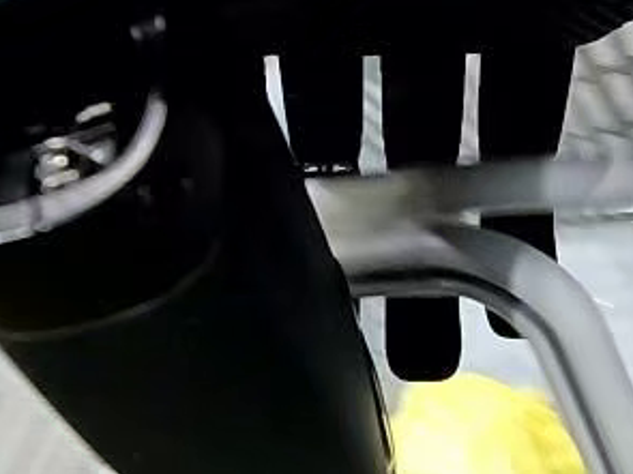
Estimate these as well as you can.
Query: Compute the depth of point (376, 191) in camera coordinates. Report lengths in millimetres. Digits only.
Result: 109
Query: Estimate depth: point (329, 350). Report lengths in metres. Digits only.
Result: 0.073
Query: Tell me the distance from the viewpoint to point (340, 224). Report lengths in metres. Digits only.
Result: 0.107
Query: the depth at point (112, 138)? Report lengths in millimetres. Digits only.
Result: 62
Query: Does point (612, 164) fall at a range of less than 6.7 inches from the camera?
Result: Yes.
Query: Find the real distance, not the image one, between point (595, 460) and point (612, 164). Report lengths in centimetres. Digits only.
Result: 5.9
